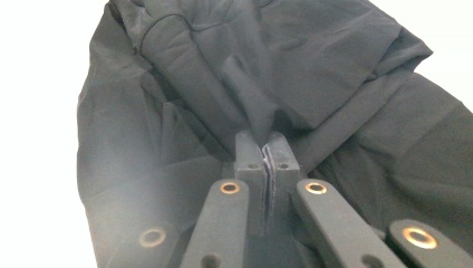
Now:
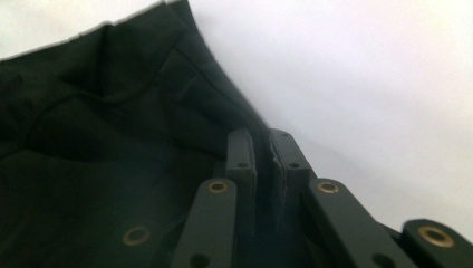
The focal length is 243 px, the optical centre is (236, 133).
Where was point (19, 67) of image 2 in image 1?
out of view
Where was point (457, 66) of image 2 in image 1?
out of view
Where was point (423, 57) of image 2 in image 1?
out of view
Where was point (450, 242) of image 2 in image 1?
on the gripper
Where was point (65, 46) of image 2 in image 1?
out of view
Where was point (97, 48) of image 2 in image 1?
out of view
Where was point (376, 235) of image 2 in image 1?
on the gripper
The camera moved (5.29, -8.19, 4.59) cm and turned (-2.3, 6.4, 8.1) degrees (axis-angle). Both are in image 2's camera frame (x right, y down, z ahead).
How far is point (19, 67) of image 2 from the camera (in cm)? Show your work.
In image 1: out of view, so can't triangulate
Estimated depth ≈ 17.8 cm
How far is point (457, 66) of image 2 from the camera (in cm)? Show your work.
In image 1: out of view, so can't triangulate
Estimated depth ≈ 16.1 cm
